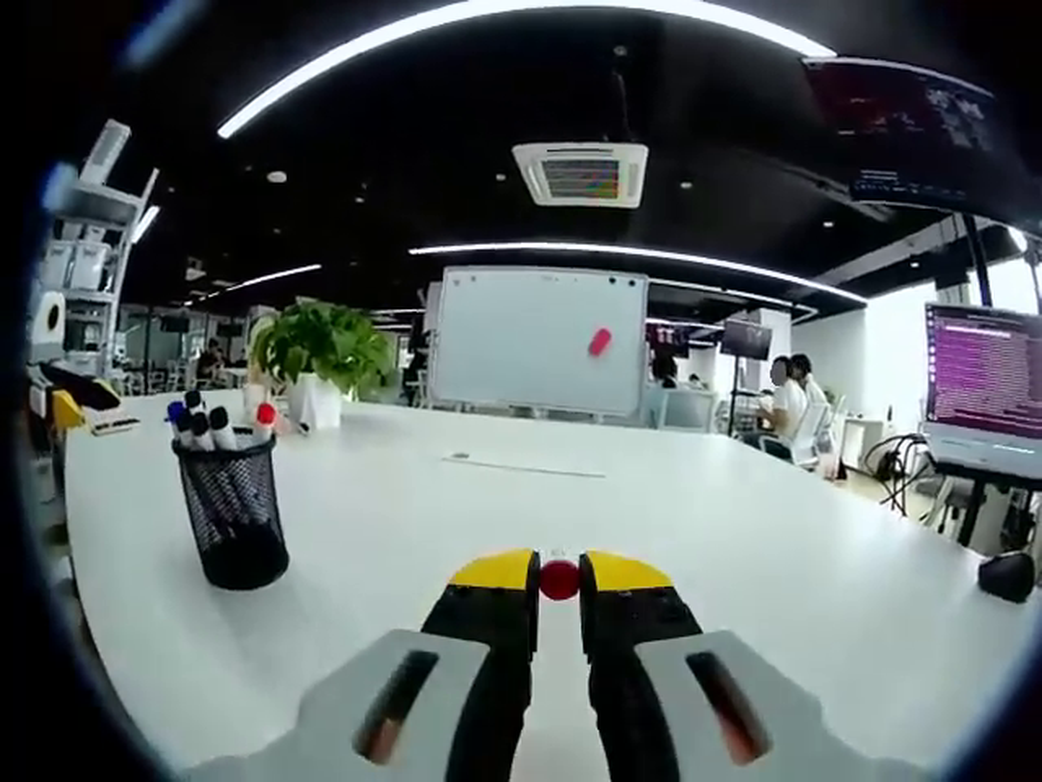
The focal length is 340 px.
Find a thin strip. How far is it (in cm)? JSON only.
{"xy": [507, 468], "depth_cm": 55.2}
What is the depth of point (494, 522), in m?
0.336
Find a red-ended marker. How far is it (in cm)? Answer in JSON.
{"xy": [560, 577], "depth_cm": 10.3}
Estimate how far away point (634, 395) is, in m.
1.368
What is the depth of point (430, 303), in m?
4.829
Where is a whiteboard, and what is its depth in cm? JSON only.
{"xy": [538, 339], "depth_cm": 141.1}
